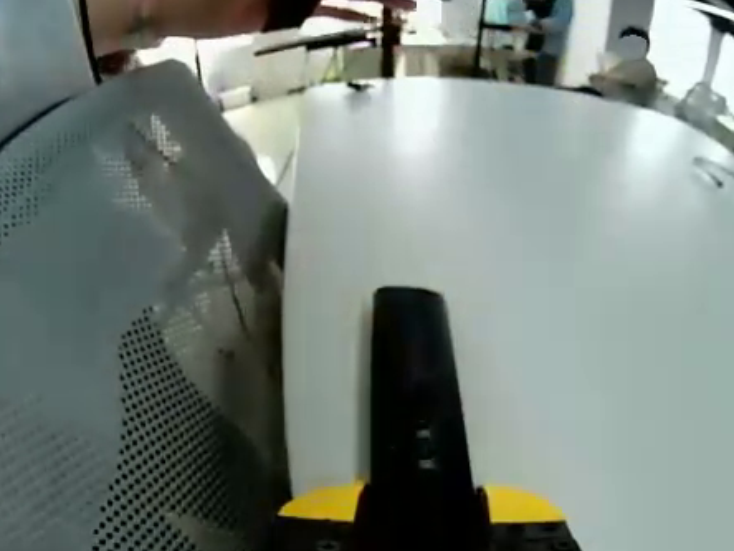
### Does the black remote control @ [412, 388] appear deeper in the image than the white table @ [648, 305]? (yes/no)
no

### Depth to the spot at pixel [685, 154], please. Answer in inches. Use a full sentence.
The range from the camera to the spot at pixel [685, 154] is 16.4 inches.

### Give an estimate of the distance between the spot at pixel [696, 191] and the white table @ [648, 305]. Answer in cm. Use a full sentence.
The spot at pixel [696, 191] and the white table @ [648, 305] sit about 32.0 centimeters from each other.

